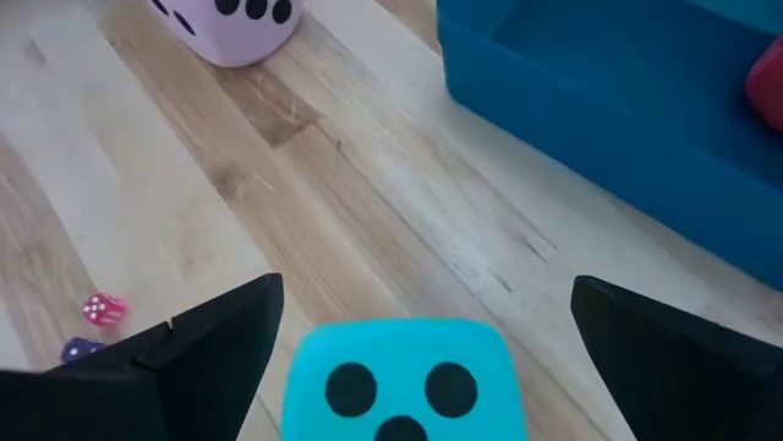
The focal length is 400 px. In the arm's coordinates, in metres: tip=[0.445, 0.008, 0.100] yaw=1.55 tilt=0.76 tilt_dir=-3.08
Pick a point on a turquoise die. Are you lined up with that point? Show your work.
Turquoise die: pixel (401, 380)
Where the gripper would land if lowered vertically: (429, 310)
Offset right in the image ≈ -0.010 m
Offset up in the image ≈ -0.023 m
Image right, in the arm's axes = (cos(yaw), sin(yaw)) = (cos(1.55), sin(1.55)) = (0.021, 1.000)
Image up, in the arm's axes = (-sin(yaw), cos(yaw)) = (-1.000, 0.021)
Move = offset right · image right + offset up · image up = -0.010 · (0.021, 1.000) + (-0.023) · (-1.000, 0.021) = (0.023, -0.010) m
Target = tip + move = (0.445, 0.008) + (0.023, -0.010) = (0.468, -0.002) m
Length of the move = √(0.023² + (-0.010)²) = 0.025 m
Lined up (within 0.02 m)? 0.025 ≥ 0.02, so no
